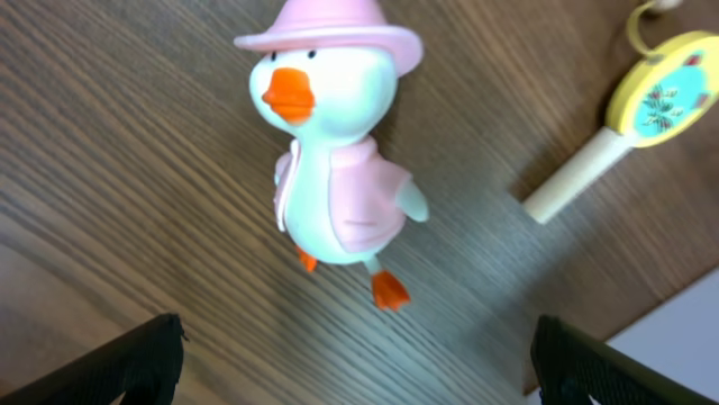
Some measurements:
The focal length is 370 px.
The gripper is, relative to the pale wooden handle in this image, on the left.
The gripper backs away from the yellow disc by moving to the left.
